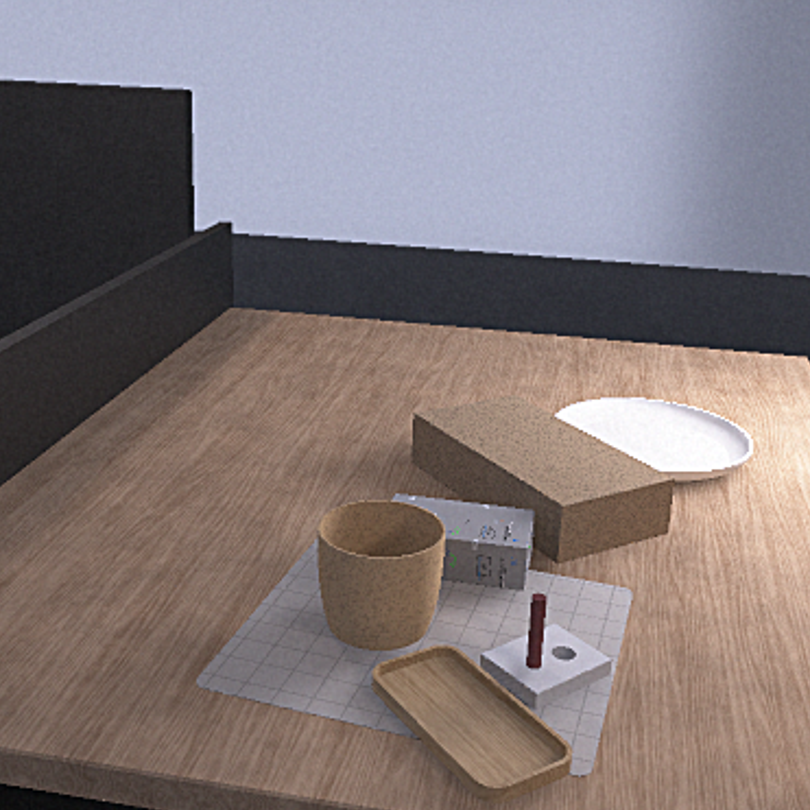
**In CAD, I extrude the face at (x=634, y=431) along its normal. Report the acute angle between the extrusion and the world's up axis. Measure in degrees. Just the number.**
0

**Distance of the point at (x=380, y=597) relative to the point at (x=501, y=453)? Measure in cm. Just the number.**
29.2

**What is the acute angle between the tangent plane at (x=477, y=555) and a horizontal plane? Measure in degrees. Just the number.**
89

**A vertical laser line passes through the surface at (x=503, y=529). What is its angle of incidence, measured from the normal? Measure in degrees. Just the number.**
0

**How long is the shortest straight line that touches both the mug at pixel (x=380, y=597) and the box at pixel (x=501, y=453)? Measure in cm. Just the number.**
11.7

